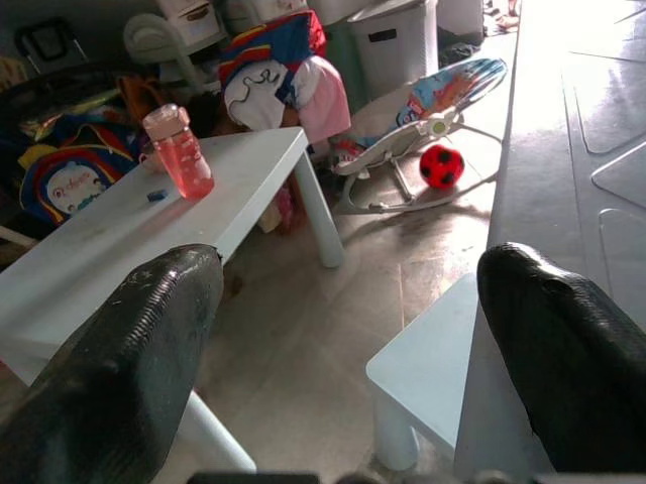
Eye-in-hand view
<question>Depth to the surface at (95, 135), please.
1: 121 centimeters 2: 82 centimeters 3: 55 centimeters</question>
<answer>1</answer>
<question>Depth to the surface at (621, 96), please.
1: 20 centimeters 2: 40 centimeters</question>
<answer>1</answer>
<question>Depth to the surface at (414, 148), please.
1: 189 centimeters 2: 67 centimeters 3: 95 centimeters 4: 134 centimeters</question>
<answer>4</answer>
